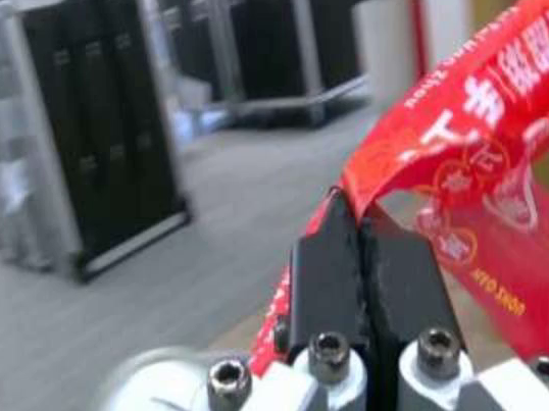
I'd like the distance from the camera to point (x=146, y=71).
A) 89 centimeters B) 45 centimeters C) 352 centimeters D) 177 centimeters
D
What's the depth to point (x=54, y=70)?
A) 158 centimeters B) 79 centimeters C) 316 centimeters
A
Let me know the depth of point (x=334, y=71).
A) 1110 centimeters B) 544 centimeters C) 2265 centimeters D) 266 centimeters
D
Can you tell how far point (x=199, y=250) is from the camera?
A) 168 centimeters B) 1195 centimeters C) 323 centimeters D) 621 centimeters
A
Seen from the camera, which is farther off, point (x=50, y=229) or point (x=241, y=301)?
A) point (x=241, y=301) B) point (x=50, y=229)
B
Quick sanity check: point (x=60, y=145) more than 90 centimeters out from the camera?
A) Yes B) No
A
